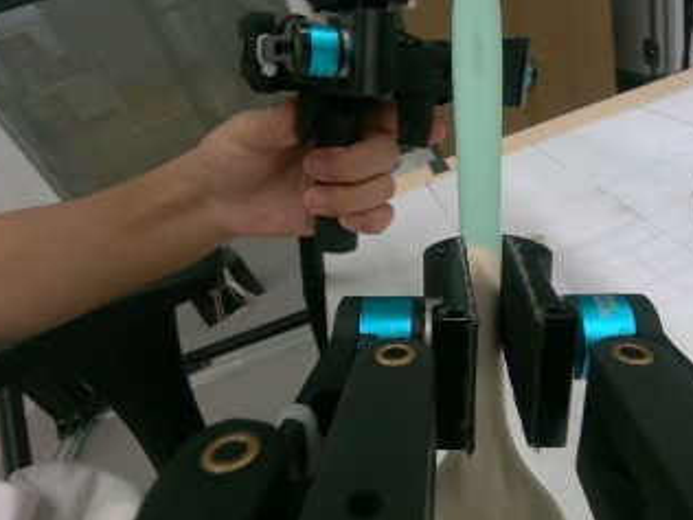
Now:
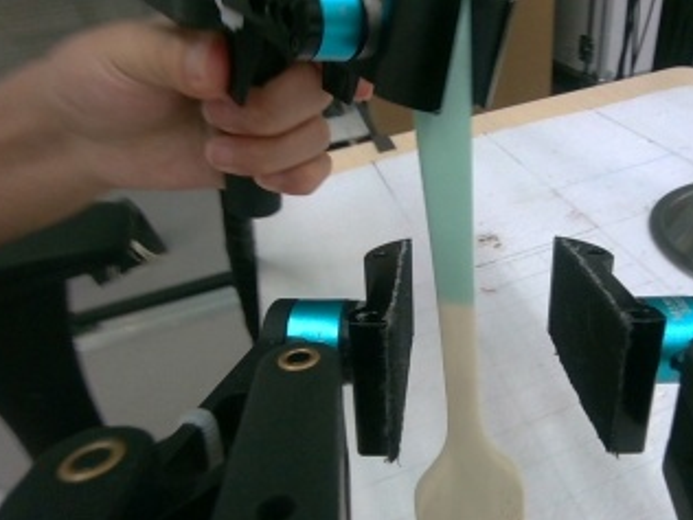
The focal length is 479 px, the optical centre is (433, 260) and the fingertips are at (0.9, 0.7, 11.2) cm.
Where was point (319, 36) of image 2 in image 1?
[307, 61]
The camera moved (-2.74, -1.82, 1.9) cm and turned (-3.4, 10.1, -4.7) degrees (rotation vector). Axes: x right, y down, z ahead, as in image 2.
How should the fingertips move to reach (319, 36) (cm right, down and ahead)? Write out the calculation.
Same point in image 1: (307, 61)
Lens distortion: small
With the camera's turn undone = (307, 61) rotated by (3.4, -10.1, 4.7) degrees = (226, -2)
Disparity in x = 226 - 319 = -93 px
Pixels from centre = 226 - 433 = -207 px
Depth = (focal length * move right - pixels from centre * move ahead) / disparity = (479 * (-2.74) - (-207) * 1.9) / (-93) = (-1312.46 - (-393.3)) / (-93) = -919.16 / (-93) = 9.9 cm
Right of the camera = (x - centre x) * depth / focal length = (319 - 433) * 9.9 / 479 = -2.4 cm
Down from the camera = (y - centre y) * depth / focal length = (36 - 260) * 9.9 / 479 = -4.6 cm
From the fingertips = (right, down, depth) - fingertips = (-2.4, -4.6, 9.9) - (0.9, 0.7, 11.2) = (-3.3, -5.3, -1.3) cm
Between the fingers? no
